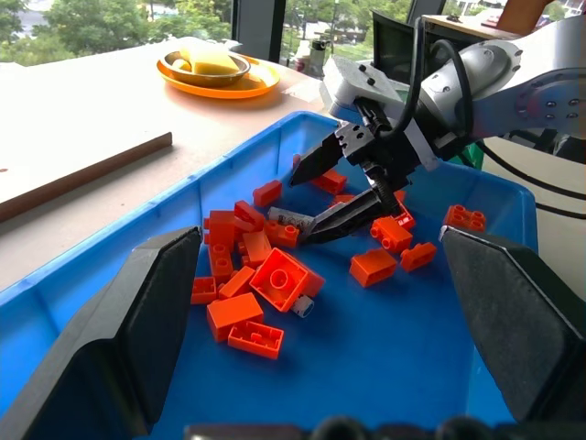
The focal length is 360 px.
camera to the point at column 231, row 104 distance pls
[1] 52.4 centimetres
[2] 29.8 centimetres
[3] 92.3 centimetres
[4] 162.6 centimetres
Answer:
[1]
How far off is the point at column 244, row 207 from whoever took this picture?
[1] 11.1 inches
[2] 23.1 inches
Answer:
[1]
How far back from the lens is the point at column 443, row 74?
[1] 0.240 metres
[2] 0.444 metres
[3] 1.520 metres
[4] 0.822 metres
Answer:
[1]
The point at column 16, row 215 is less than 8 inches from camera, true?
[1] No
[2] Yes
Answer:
[1]
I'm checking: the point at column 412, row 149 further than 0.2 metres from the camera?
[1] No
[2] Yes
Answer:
[2]
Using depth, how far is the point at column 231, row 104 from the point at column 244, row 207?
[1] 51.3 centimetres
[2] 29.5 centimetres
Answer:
[2]
